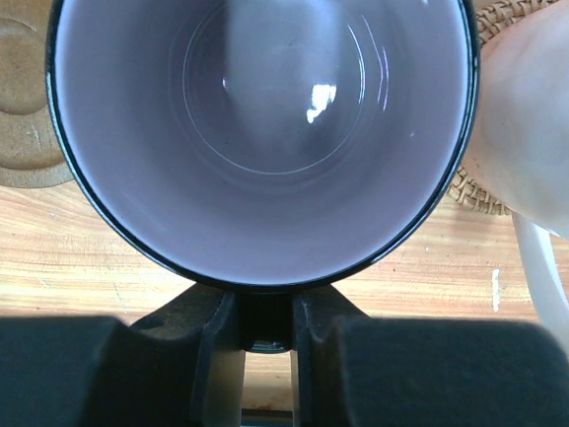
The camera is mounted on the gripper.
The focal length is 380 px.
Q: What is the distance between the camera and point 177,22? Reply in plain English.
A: The depth of point 177,22 is 0.11 metres.
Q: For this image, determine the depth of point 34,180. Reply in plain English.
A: From the lens, point 34,180 is about 0.18 metres away.
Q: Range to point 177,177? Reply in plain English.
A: In camera coordinates, point 177,177 has a depth of 0.11 metres.
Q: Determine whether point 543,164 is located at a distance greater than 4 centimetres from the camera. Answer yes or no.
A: Yes.
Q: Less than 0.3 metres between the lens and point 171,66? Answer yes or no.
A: Yes.
